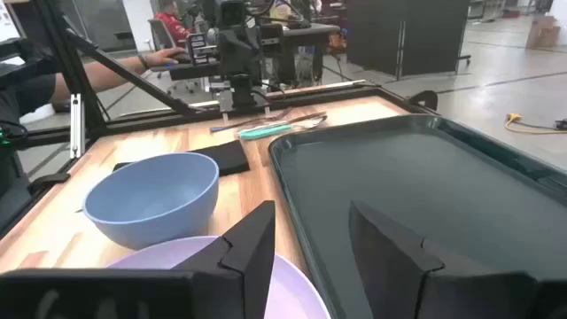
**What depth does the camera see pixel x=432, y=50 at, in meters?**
3.695

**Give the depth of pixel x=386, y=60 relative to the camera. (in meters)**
3.864

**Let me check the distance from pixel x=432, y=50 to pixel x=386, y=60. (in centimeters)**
57.2

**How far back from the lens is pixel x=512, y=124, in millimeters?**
2465

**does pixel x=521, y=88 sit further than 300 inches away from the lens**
no

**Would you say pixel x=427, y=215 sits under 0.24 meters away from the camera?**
no

